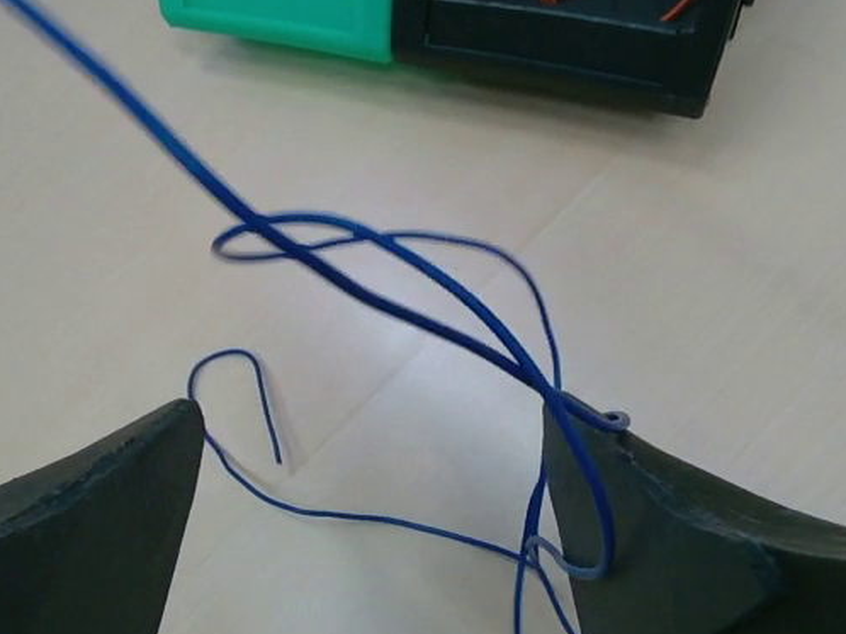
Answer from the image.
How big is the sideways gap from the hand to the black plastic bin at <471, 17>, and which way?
From here, 3.5 cm right.

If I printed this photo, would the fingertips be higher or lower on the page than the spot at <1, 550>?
In the photo, the fingertips appear higher than the spot at <1, 550>.

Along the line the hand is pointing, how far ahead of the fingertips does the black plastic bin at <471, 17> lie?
Around 16.3 cm to go.

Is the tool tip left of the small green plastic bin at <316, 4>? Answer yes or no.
No.

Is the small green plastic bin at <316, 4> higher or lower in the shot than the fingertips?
The small green plastic bin at <316, 4> is higher in the shot.

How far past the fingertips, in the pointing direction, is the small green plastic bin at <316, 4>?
The small green plastic bin at <316, 4> is 19.3 cm ahead.

